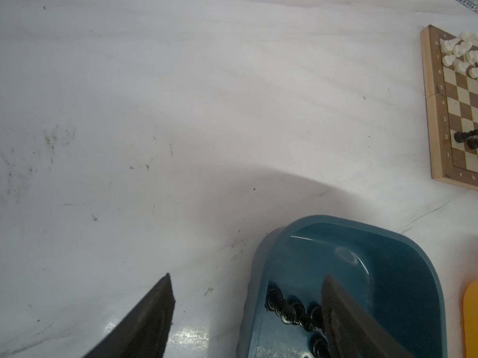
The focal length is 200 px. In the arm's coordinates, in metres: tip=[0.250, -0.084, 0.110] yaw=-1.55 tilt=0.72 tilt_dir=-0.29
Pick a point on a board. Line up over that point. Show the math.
Board: pixel (466, 105)
Where the gripper would land: (217, 255)
Offset right in the image ≈ 0.373 m
Offset up in the image ≈ 0.191 m
Image right, in the arm's axes = (cos(yaw), sin(yaw)) = (cos(-1.55), sin(-1.55)) = (0.021, -1.000)
Image up, in the arm's axes = (-sin(yaw), cos(yaw)) = (1.000, 0.021)
Move = offset right × image right + offset up × image up = 0.373 × (0.021, -1.000) + 0.191 × (1.000, 0.021) = (0.199, -0.369) m
New position = tip + move = (0.250, -0.084) + (0.199, -0.369) = (0.449, -0.453) m
Length of the move = √(0.199² + (-0.369)²) = 0.419 m
Lined up to begin with (within 0.02 m)? 0.419 ≥ 0.02, so no
